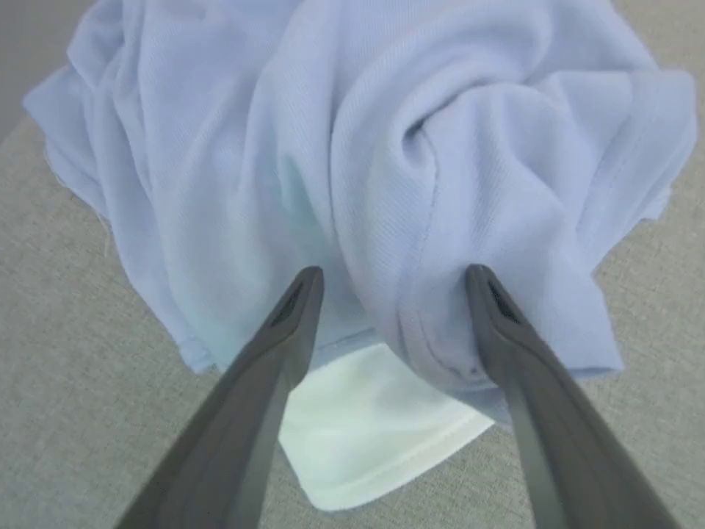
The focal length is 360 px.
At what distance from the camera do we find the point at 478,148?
103 millimetres

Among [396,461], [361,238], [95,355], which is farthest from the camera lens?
[95,355]

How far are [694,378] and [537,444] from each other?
147 millimetres

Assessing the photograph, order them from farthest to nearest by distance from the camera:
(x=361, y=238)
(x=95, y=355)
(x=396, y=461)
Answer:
(x=95, y=355) → (x=396, y=461) → (x=361, y=238)

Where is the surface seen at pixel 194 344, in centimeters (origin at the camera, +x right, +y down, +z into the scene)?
(-5.5, 2.8, 12.9)

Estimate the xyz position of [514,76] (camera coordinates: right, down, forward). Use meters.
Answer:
(0.055, -0.064, 0.114)

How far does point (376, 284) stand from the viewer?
3.99 inches

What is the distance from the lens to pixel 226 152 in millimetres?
120

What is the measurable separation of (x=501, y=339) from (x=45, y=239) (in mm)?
195

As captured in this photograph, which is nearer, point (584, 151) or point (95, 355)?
point (584, 151)

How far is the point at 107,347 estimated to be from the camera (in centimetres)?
15.5

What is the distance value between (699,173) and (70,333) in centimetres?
30.4

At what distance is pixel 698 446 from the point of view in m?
0.139

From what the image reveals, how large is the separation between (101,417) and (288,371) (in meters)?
0.119

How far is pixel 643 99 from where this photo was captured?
0.342 feet

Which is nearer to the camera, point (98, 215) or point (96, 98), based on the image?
point (96, 98)

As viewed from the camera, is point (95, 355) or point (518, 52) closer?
point (518, 52)

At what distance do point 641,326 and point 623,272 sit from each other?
0.025 m

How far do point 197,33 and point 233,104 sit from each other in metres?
0.033

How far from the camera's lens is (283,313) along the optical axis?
9.0cm

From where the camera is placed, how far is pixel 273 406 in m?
0.073

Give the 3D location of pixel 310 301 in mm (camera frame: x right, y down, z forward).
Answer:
(-11, 9, 93)

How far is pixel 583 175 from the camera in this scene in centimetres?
11.0
